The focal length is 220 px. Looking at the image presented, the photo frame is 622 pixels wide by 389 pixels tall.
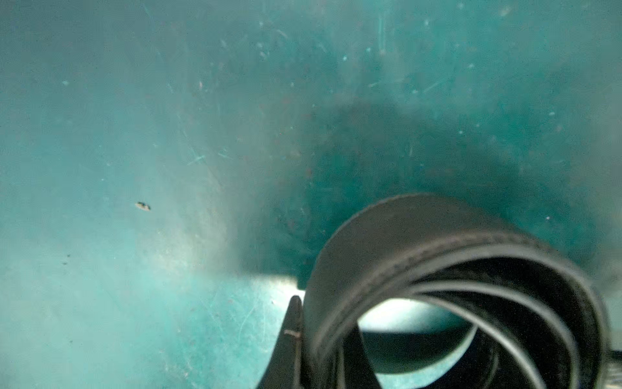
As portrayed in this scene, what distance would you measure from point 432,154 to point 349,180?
0.108 ft

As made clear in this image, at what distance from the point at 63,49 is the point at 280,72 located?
85mm

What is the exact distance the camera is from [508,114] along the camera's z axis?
77 millimetres

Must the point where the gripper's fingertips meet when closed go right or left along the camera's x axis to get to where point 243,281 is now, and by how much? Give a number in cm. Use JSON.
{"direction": "left", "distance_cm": 3.2}

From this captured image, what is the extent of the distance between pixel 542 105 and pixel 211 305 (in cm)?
16.0

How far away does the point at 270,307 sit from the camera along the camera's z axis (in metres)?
0.109

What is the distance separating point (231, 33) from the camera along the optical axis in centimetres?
7.8

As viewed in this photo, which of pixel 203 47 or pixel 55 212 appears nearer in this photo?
pixel 203 47

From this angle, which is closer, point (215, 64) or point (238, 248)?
point (215, 64)

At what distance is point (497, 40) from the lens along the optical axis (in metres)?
0.072

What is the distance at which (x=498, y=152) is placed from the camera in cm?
8.1

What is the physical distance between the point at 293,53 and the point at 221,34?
27mm

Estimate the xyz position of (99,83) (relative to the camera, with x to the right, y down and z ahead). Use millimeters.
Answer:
(-83, -40, 86)

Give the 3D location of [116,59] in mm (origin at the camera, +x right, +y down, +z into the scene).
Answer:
(-74, -47, 83)

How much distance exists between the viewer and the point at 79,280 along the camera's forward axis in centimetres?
11.4

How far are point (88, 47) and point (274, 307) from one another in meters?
0.128

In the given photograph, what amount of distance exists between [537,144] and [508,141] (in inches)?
0.40

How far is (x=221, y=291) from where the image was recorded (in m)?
0.109

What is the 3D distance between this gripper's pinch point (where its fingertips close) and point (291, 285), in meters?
0.015

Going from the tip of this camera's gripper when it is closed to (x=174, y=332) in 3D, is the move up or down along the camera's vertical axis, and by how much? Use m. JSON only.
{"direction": "down", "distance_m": 0.023}

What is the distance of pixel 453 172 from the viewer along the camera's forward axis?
85 mm

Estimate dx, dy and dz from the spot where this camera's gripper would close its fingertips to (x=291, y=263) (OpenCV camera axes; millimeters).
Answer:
(-8, -19, 6)

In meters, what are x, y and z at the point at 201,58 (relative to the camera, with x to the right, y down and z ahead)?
(-0.040, -0.046, 0.081)

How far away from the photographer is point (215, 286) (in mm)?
108
